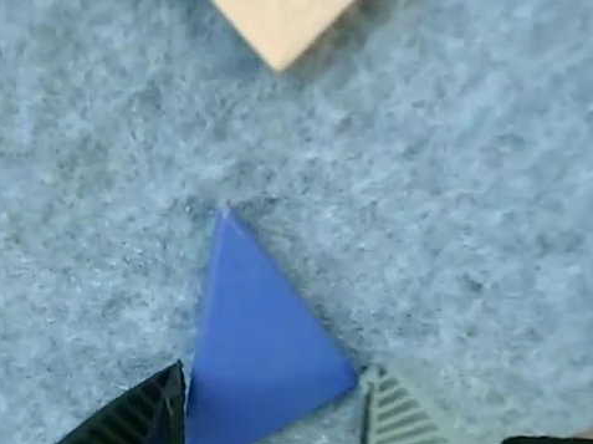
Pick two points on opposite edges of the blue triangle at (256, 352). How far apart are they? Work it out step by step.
Physical span ≈ 3.3 cm
Edges: (197, 343), (353, 369)
Span in the image = sqrt((353 - 197)^2 + (369 - 343)^2) = 158 px
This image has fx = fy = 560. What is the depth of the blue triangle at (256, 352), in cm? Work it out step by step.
Depth = focal length * physical span / span in the image = 560 * 3.3 / 158 = 11.7 cm
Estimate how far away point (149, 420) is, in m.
0.108
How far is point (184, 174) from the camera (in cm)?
10.5
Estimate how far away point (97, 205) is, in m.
0.108
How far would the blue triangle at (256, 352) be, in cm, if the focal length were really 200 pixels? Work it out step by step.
Depth = focal length * physical span / span in the image = 200 * 3.3 / 158 = 4.2 cm
